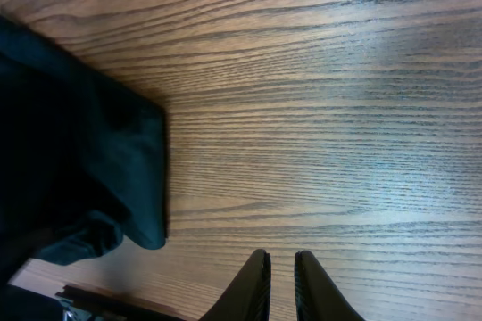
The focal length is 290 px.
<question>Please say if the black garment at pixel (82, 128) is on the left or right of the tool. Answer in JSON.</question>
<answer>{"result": "left"}</answer>
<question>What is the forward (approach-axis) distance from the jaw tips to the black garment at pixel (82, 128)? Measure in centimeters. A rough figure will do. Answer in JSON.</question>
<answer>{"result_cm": 14}</answer>
